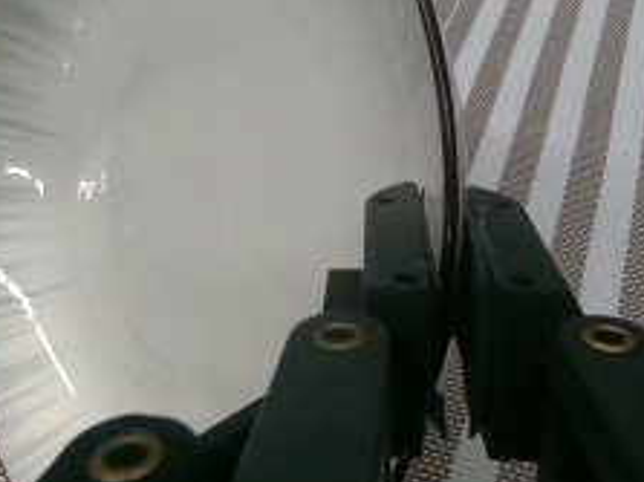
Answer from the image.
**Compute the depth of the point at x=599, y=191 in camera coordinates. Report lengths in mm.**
201

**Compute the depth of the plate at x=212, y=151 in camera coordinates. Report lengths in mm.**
176

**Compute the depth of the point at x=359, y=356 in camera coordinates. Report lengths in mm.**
68

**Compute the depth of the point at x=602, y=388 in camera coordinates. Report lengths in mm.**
60

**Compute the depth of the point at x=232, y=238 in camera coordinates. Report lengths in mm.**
174

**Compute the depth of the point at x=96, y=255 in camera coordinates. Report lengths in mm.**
197

